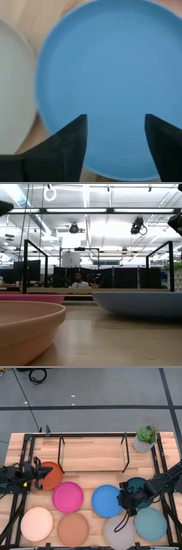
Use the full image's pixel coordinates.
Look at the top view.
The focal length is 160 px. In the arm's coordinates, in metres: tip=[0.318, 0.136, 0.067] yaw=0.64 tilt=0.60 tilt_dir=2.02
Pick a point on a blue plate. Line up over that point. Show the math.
Blue plate: pixel (129, 76)
Where the gripper would land: (103, 123)
Gap right in the image ≈ 0.032 m
Gap up in the image ≈ 0.058 m
Image right, in the arm's axes = (cos(yaw), sin(yaw)) = (cos(0.64), sin(0.64)) = (0.802, 0.597)
Image up, in the arm's axes = (-sin(yaw), cos(yaw)) = (-0.597, 0.802)
Move = gap right × image right + gap up × image up = 0.032 × (0.802, 0.597) + 0.058 × (-0.597, 0.802) = (-0.009, 0.066) m
Goal = tip + move = (0.318, 0.136) + (-0.009, 0.066) = (0.309, 0.202) m
Distance to move = √((-0.009)² + 0.066²) = 0.067 m
Lined up before moving (within 0.02 m)? 0.067 ≥ 0.02, so no
